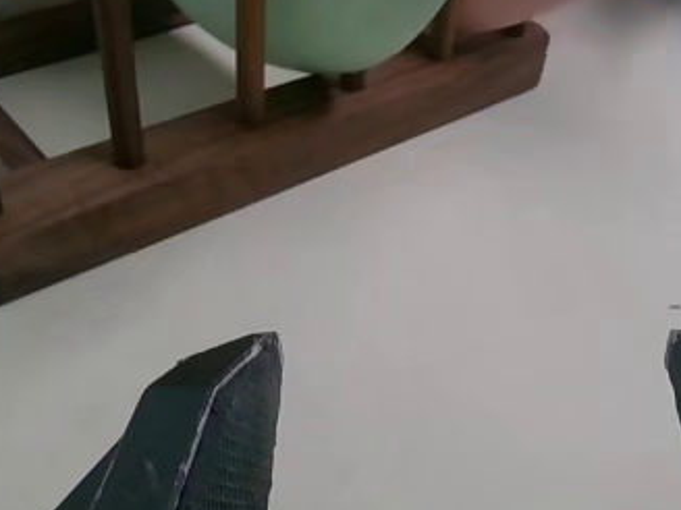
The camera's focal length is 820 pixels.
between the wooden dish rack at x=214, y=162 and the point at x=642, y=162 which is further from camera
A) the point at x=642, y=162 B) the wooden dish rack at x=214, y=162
A) the point at x=642, y=162
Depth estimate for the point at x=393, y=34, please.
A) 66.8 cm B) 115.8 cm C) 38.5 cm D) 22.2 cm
D) 22.2 cm
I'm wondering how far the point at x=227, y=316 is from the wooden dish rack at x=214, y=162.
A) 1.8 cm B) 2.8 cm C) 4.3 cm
C) 4.3 cm
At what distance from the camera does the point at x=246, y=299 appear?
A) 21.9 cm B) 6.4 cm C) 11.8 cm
A) 21.9 cm
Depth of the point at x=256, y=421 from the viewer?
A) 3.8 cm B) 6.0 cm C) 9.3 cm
C) 9.3 cm
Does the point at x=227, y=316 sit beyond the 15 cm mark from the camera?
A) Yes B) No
A) Yes
